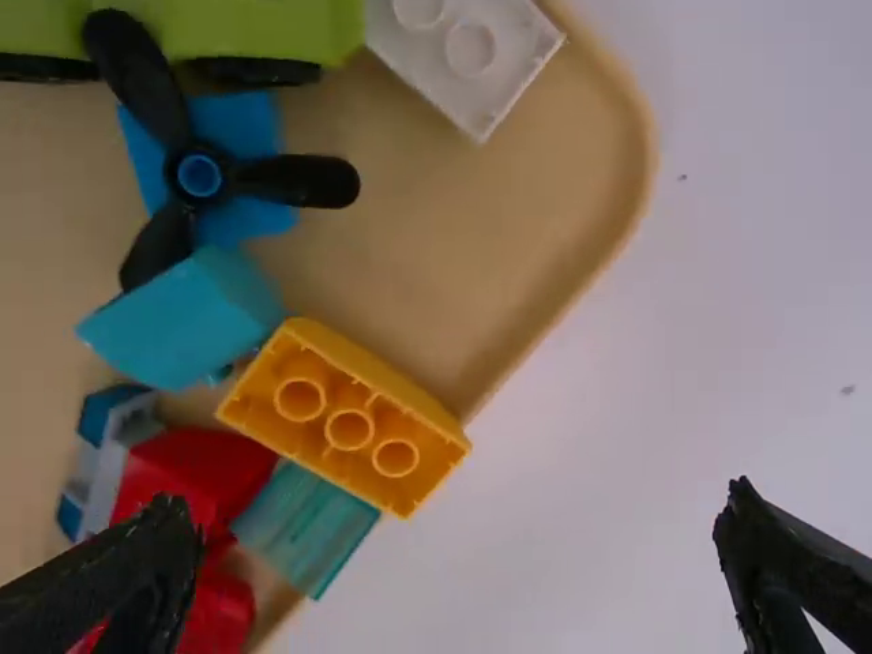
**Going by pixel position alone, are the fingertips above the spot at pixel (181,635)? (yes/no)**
Yes

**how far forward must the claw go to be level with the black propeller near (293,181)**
5.2cm

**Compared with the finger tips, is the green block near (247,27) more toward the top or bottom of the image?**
Top

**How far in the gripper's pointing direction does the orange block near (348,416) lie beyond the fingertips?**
5.6cm

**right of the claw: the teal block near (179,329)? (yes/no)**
No

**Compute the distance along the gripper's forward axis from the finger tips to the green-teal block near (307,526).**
4.5cm

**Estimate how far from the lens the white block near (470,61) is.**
13.0cm

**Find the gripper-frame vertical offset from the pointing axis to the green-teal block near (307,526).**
Down 4.8cm

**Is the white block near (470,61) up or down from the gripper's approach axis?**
Up

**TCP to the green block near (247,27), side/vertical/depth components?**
Left 3.9cm, up 8.1cm, forward 4.8cm

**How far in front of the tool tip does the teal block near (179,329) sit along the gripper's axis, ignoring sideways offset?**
4.2cm

